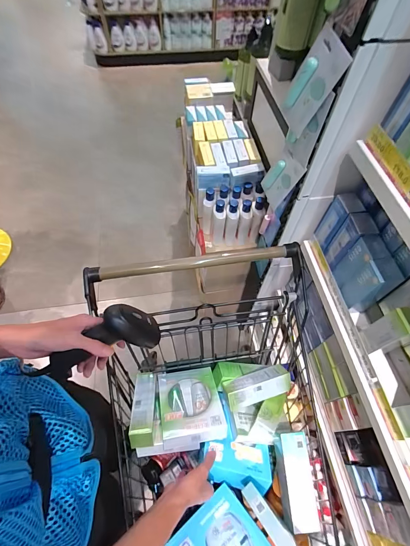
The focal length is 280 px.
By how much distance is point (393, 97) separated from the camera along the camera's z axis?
488mm

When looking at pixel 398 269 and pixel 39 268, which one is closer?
pixel 398 269

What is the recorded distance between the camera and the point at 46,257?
1.710 m

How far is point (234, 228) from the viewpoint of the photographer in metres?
0.932

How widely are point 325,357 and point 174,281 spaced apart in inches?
36.45

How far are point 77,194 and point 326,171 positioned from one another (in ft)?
6.269

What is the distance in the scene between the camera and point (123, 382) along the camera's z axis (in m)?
0.659

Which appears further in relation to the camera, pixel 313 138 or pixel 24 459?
pixel 313 138

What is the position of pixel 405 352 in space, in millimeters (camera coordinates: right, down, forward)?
(409, 162, 574)

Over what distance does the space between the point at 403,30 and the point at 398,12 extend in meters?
0.027

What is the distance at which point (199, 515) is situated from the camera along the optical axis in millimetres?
530

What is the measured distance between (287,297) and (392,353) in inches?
9.73

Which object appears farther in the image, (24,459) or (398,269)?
(398,269)

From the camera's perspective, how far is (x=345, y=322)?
0.637 meters

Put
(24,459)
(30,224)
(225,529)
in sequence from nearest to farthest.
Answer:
(24,459)
(225,529)
(30,224)

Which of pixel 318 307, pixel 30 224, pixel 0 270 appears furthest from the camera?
pixel 30 224

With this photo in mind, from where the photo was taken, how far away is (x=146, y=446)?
0.591 m

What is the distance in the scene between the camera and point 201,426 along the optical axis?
1.942 ft

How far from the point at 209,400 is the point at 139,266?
35.1 cm

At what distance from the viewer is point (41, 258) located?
170.1 centimetres

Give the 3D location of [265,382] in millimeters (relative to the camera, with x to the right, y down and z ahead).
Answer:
(140, 255, 652)

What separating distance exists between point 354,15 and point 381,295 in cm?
47.7

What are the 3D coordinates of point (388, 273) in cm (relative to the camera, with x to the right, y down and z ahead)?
(36.0, 0.2, 55.2)
